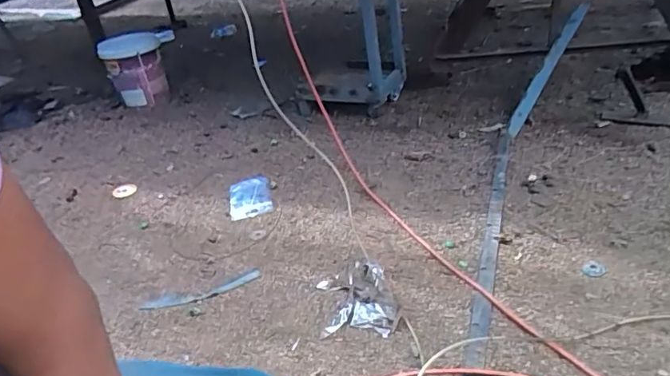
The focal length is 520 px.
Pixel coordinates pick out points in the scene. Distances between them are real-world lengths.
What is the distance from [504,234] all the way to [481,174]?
1.113 ft

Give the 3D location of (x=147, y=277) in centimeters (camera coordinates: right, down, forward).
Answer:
(-55.8, 26.7, 156.3)

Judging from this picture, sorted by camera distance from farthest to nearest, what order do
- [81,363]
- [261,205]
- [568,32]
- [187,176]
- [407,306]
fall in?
[568,32] → [187,176] → [261,205] → [407,306] → [81,363]

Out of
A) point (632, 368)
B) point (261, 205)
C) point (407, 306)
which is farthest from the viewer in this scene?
point (261, 205)

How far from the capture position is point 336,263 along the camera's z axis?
1.470 m

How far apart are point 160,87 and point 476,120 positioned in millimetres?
1599

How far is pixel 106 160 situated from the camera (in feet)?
7.446

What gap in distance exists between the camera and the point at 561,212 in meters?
1.532

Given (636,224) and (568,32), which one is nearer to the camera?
(636,224)

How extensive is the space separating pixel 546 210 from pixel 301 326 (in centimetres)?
81.8

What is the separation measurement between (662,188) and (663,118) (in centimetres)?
54.0

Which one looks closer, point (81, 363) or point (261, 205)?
point (81, 363)

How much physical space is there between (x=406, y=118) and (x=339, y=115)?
0.328 m

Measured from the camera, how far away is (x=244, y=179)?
1936 millimetres

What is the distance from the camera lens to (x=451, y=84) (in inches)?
97.50

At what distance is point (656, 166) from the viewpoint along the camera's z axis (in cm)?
168.8

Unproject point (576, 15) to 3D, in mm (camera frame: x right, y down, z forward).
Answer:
(1075, -768, 2270)

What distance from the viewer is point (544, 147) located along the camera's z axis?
1875 mm

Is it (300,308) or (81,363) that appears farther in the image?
(300,308)

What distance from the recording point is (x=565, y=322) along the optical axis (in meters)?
1.195

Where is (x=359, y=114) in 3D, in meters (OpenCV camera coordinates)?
(0.108, -0.323, 2.278)

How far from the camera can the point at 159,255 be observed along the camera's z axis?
1.662 meters

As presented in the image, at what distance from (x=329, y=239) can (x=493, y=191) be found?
55.4cm
